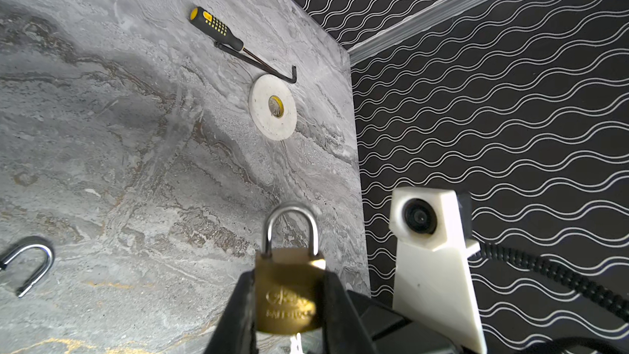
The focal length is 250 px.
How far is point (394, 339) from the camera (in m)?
0.124
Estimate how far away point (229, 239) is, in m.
0.363
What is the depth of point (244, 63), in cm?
45.7
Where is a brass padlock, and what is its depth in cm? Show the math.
Location: (288, 268)
Endpoints: (255, 266), (324, 270)
Apparent span = √((324 - 255)² + (270 - 266)²) = 69 px
Physical span ≈ 2.4 cm
Depth = focal length × physical span / apparent span = 250 × 2.4 / 69 = 8.7 cm
